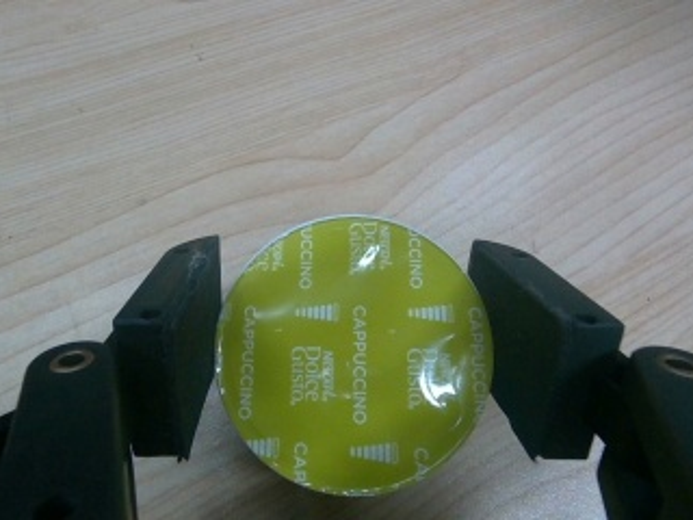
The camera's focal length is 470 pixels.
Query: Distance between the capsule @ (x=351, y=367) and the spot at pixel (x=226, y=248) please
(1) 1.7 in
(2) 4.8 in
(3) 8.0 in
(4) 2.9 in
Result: (4) 2.9 in
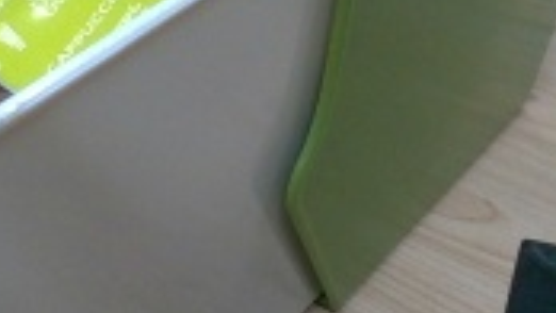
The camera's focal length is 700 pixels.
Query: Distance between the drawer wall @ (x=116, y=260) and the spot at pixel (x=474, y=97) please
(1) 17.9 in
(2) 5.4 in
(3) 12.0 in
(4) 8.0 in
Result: (2) 5.4 in
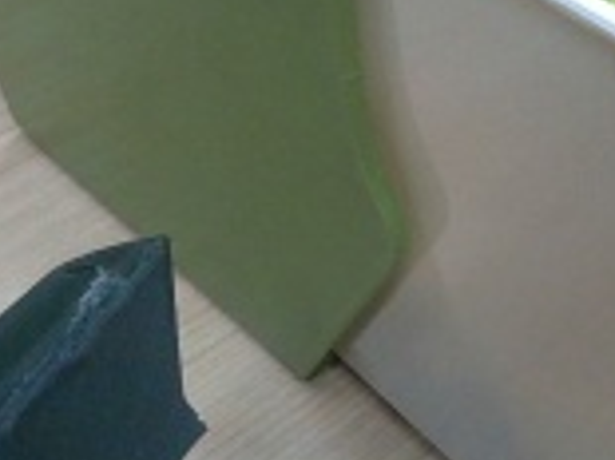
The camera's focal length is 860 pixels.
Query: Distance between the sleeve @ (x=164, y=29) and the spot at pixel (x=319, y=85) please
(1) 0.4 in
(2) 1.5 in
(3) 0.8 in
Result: (2) 1.5 in
